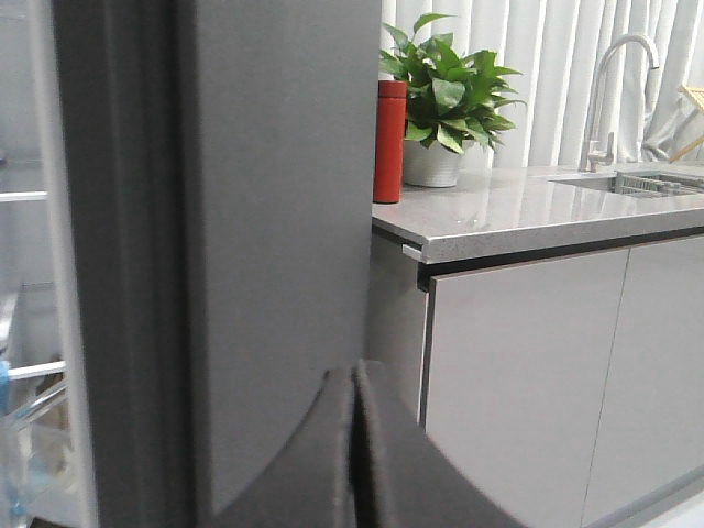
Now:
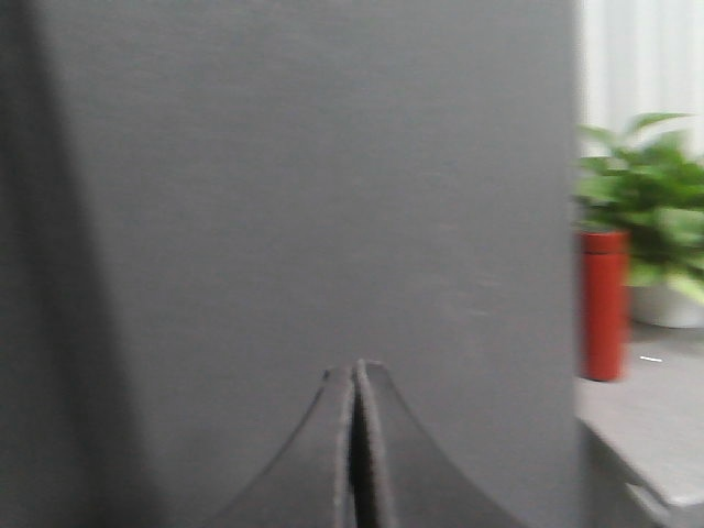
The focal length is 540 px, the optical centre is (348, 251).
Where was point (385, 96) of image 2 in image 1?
out of view
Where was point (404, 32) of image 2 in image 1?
out of view
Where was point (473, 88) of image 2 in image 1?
out of view
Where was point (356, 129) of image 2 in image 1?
out of view
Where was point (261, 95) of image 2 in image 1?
out of view
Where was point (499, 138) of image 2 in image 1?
out of view
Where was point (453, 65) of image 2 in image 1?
out of view
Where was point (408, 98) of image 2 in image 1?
out of view
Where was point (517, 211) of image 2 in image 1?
out of view
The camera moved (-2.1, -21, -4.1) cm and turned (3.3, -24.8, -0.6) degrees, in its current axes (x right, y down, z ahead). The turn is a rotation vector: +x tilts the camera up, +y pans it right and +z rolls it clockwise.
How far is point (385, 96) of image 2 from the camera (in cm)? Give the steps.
Match in image 1: out of view, so can't triangulate
Depth ≈ 36.8 cm
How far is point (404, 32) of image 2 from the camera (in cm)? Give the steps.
Match in image 1: out of view, so can't triangulate
Depth ≈ 36.7 cm
